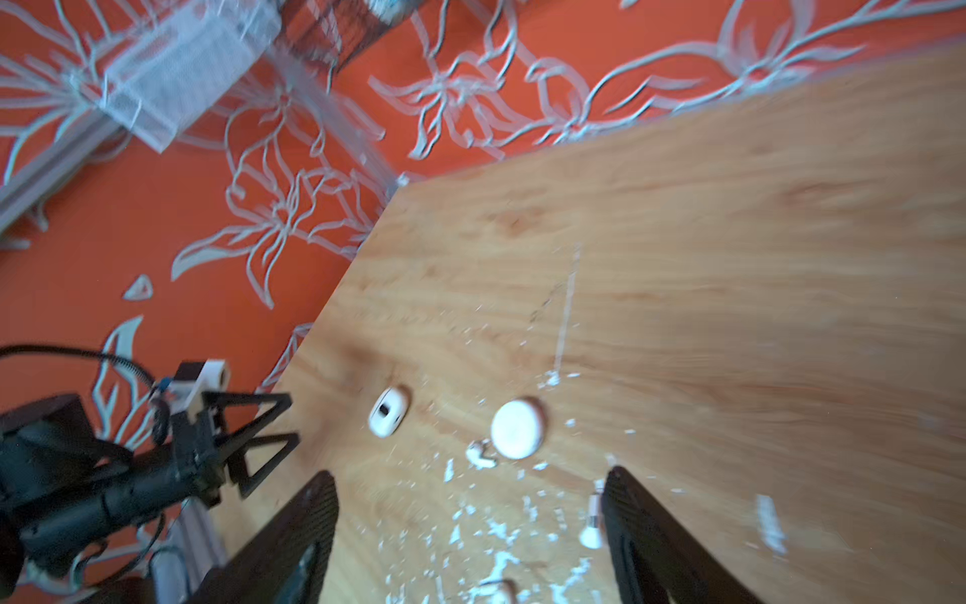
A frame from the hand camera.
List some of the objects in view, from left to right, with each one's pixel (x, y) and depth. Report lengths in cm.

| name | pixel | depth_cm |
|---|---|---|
| white plastic box | [160, 85] | 46.3 |
| small white plastic piece | [388, 410] | 42.8 |
| small white plastic piece | [474, 453] | 33.8 |
| white round object | [517, 428] | 31.0 |
| white round object | [590, 538] | 25.2 |
| small white plastic piece | [591, 536] | 25.3 |

